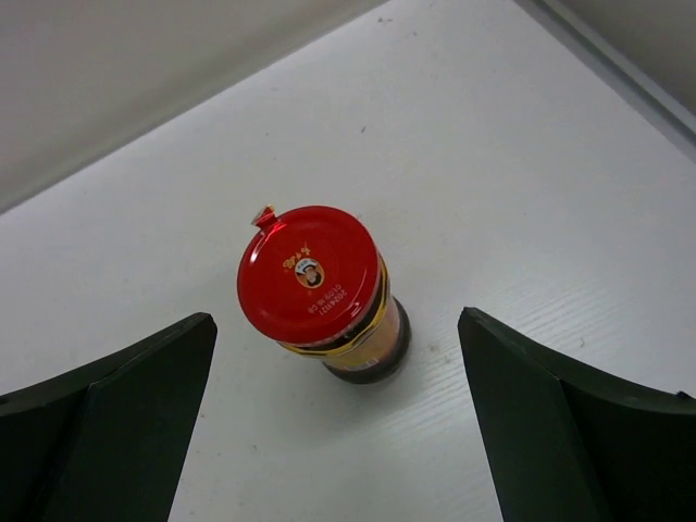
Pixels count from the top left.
Prompt: Q: how far are the fingertips from the red-capped jar? Measure in cm. No need to be exact.
Response: 4

